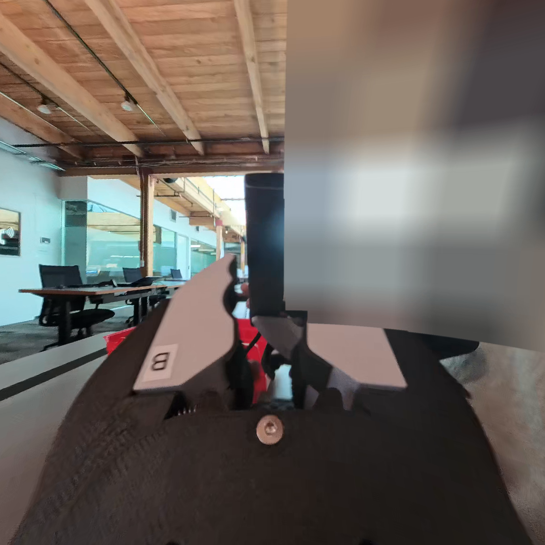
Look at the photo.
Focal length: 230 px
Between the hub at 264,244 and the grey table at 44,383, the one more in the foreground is the hub.
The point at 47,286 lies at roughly 2.45 m from the camera.
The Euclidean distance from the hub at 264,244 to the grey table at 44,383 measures 0.60 m.
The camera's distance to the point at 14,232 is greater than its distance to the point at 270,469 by 3.94 m.
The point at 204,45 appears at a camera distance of 2.55 m.
